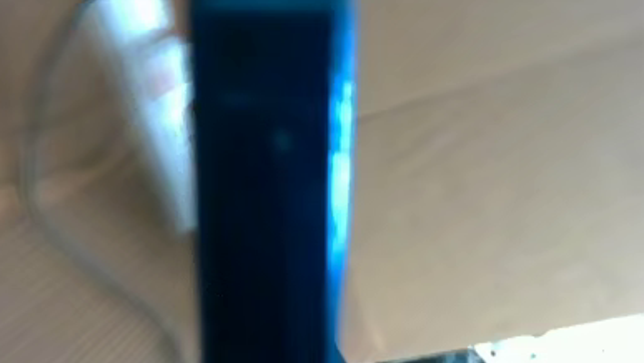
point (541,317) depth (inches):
34
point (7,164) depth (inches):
11
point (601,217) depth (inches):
32
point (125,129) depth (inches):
16
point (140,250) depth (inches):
15
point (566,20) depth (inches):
30
